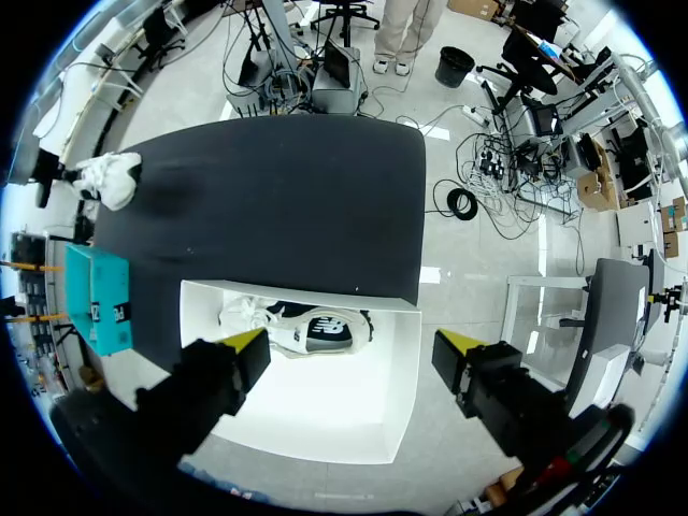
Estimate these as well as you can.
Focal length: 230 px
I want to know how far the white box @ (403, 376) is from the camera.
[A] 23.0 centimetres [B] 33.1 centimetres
[B]
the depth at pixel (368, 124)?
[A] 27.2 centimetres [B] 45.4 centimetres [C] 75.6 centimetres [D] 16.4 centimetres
[B]
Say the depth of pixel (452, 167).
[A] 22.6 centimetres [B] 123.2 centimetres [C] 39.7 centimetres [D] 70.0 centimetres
[B]
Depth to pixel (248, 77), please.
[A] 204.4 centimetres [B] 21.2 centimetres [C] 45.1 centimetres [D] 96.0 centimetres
[D]
